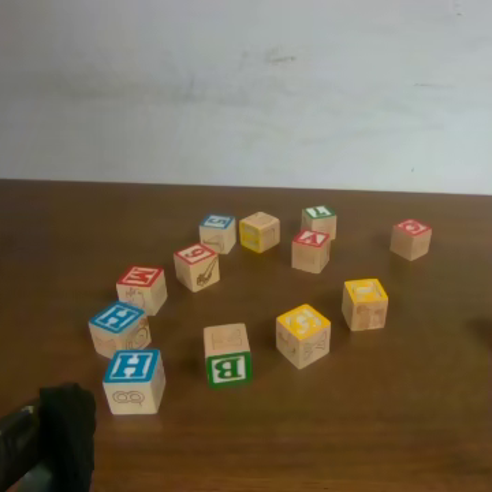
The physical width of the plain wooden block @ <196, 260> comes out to 4.0 centimeters.
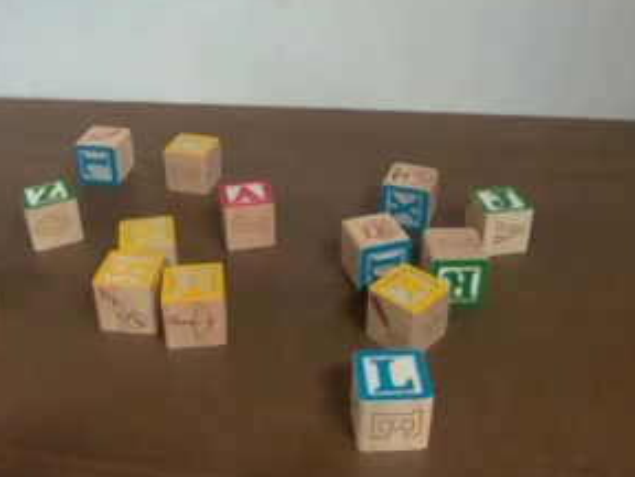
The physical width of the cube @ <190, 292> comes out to 3.0 centimeters.
